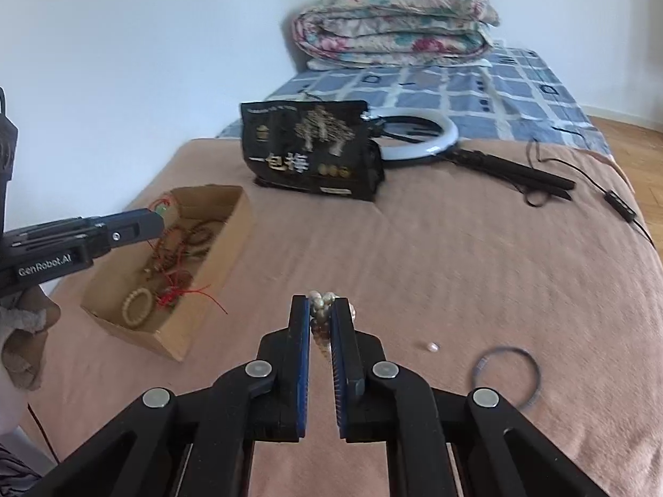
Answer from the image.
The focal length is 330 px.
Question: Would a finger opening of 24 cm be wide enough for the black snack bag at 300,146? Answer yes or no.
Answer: Yes

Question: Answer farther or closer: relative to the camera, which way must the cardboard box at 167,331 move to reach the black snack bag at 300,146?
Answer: farther

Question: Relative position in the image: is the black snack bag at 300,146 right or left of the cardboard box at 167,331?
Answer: right

